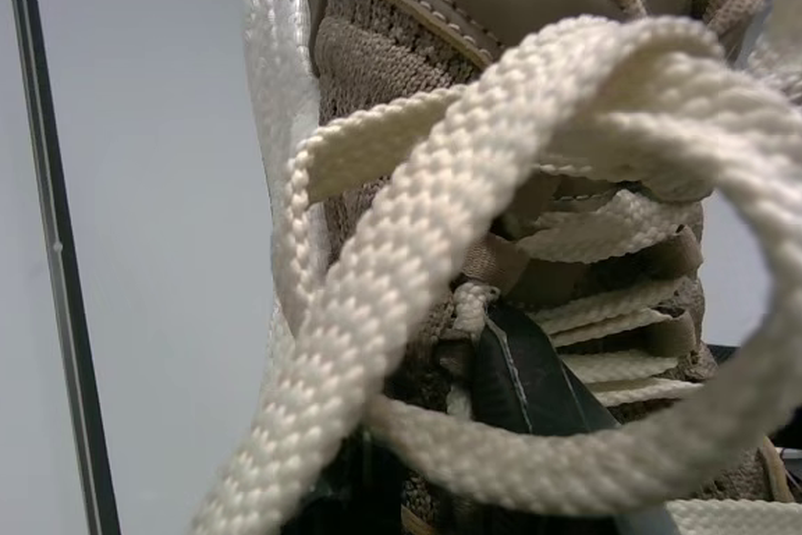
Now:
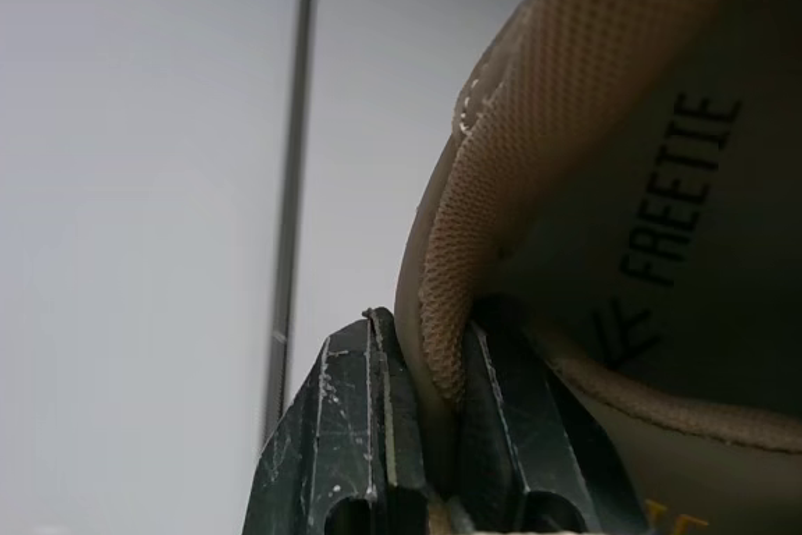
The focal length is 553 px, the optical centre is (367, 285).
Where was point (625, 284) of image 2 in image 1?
moved
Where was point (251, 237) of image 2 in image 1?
out of view
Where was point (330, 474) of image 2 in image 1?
moved
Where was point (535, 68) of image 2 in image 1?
moved
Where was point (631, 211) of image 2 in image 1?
moved
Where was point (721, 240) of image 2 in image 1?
moved
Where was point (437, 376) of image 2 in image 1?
moved
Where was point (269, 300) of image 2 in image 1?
[28, 205]
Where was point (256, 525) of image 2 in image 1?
on the gripper
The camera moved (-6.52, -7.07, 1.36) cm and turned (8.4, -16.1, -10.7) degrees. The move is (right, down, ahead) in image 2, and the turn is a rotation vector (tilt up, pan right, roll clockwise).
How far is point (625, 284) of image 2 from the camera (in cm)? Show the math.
Match in image 1: it moved, so can't triangulate
Depth ≈ 9.3 cm
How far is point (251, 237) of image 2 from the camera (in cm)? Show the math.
Match in image 1: out of view, so can't triangulate
Depth ≈ 78.3 cm
